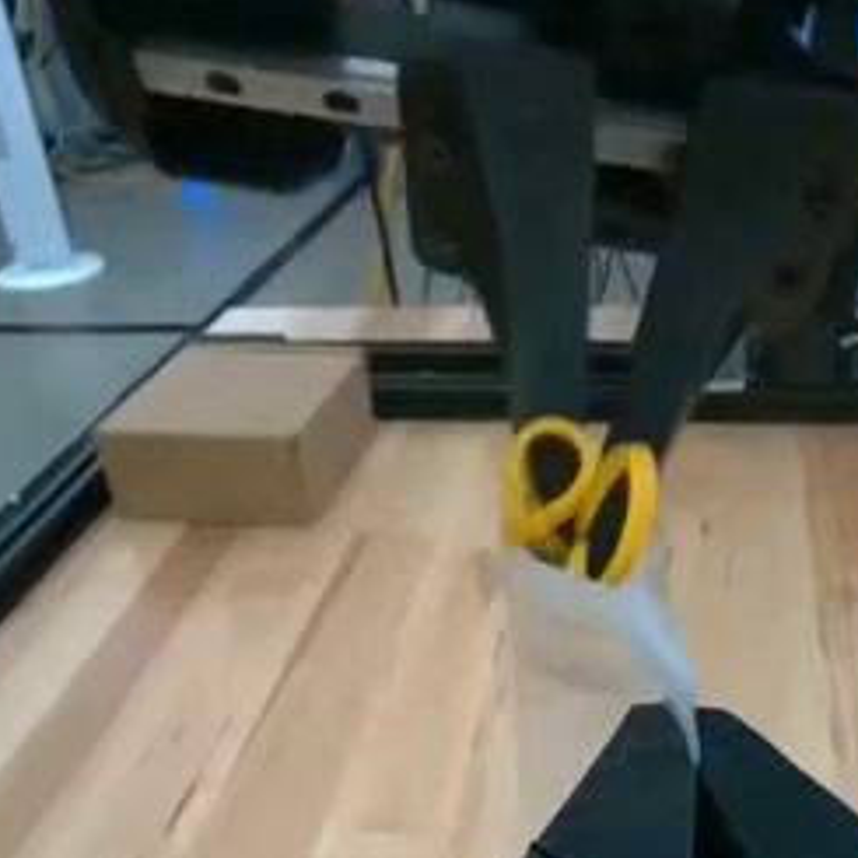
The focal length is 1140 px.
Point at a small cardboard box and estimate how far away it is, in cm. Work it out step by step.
Position in the image: (236, 439)
Edge pixels: (99, 434), (369, 434)
Apparent size = 369 - 99 = 270 px
Actual size ≈ 13.6 cm
Depth = focal length * actual size / apparent size = 1140 * 13.6 / 270 = 57.4 cm
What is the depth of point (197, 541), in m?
0.555
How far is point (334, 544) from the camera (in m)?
0.548
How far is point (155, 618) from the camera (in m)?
0.501
